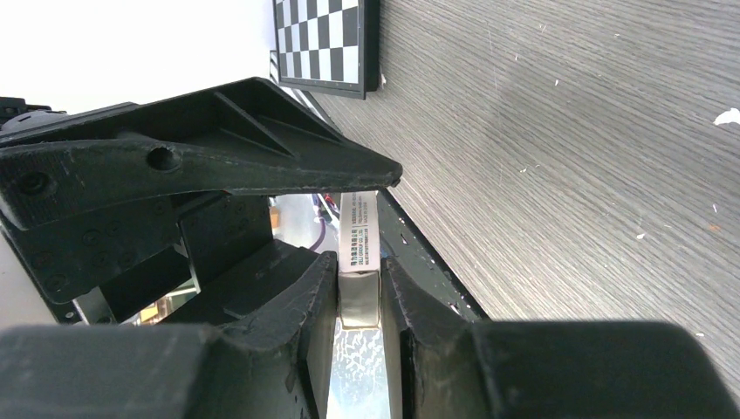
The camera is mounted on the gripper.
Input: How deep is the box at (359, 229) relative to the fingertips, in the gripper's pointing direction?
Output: 0.6 centimeters
